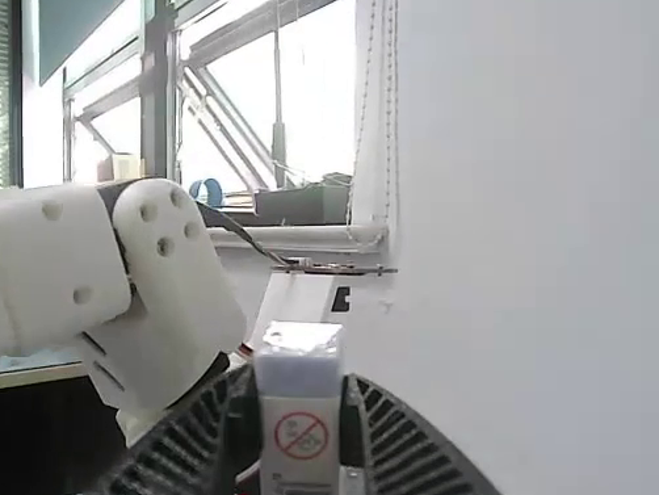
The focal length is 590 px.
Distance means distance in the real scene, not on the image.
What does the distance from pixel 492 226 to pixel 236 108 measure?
0.908m

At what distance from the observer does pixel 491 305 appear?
0.533 meters

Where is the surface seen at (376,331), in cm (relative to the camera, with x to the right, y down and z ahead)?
(5.1, 9.3, 65.4)

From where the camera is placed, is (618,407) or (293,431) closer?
(293,431)

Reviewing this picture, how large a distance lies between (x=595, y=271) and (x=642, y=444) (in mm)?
128

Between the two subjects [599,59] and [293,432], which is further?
[599,59]

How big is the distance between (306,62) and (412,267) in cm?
58.9

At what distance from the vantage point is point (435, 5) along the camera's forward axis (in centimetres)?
59.3

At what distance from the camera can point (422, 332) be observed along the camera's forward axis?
0.599m

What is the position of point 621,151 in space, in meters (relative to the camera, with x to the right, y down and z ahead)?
(0.214, -0.070, 0.444)

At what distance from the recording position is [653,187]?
0.425 m

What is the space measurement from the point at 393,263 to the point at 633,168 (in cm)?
26.0

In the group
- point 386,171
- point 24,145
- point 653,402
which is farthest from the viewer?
point 24,145

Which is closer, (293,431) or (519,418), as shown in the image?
(293,431)

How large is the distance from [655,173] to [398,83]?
0.938ft

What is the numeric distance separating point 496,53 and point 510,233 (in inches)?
6.33

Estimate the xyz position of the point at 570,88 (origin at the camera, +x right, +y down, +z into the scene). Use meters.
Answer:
(0.190, -0.126, 0.479)

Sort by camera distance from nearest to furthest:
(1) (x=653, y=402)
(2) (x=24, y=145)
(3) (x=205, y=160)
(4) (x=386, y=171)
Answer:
1. (1) (x=653, y=402)
2. (4) (x=386, y=171)
3. (3) (x=205, y=160)
4. (2) (x=24, y=145)

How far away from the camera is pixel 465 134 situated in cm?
56.0

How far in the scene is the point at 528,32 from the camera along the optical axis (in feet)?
1.678

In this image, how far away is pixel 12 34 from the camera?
7.646 ft

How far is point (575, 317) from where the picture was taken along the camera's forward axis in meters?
0.469

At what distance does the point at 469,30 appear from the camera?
0.561 metres
